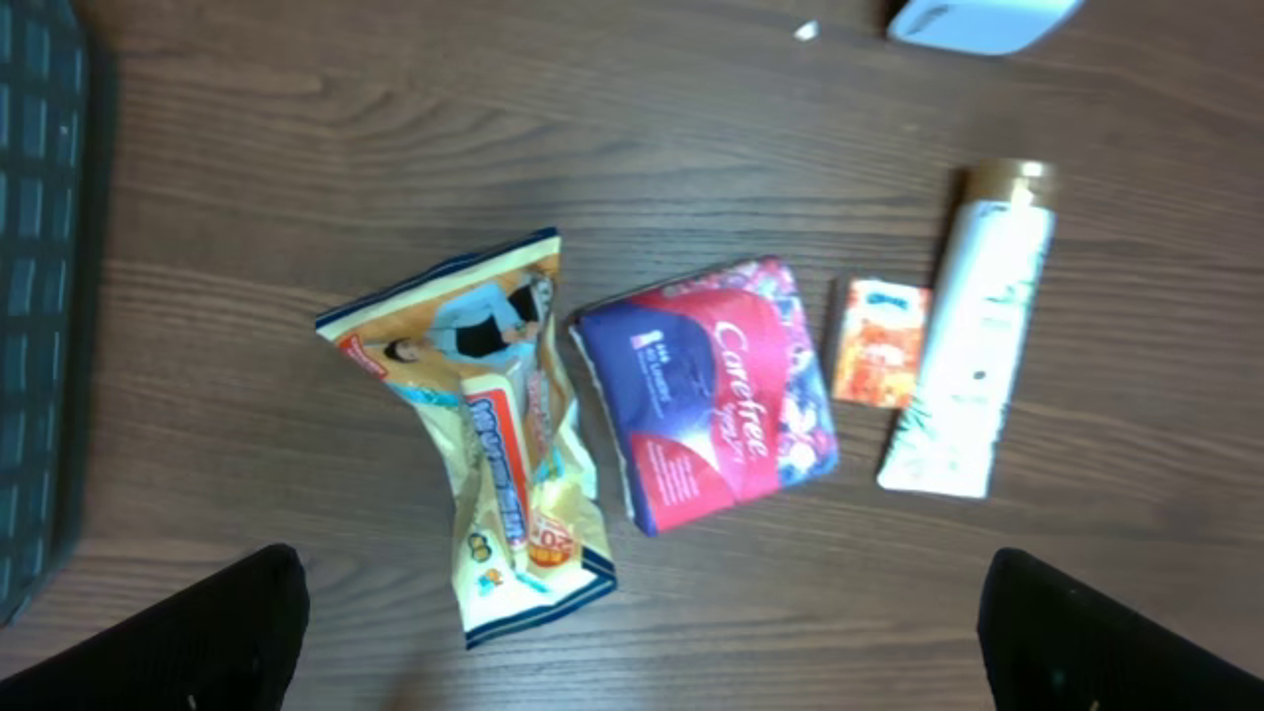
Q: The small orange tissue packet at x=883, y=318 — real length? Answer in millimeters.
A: ~73mm
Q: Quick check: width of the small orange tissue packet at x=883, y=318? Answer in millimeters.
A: ~50mm
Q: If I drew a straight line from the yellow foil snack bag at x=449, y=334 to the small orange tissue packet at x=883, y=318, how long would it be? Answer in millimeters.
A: ~252mm
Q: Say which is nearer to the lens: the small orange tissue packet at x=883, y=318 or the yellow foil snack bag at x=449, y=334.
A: the yellow foil snack bag
